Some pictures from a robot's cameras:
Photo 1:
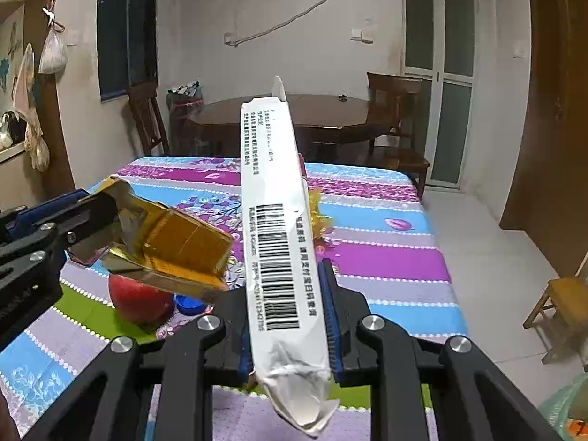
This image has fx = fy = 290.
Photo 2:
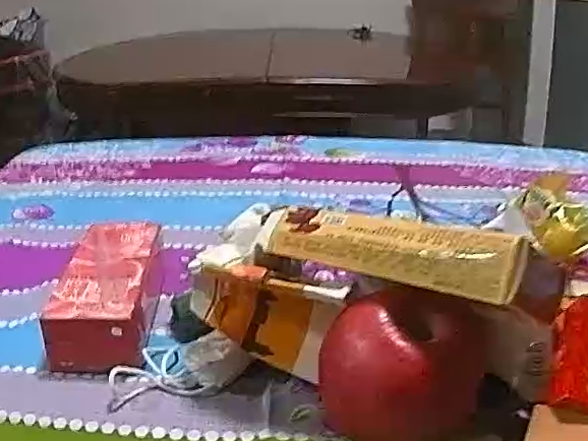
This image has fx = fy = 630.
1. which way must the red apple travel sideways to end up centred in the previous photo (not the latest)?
Right
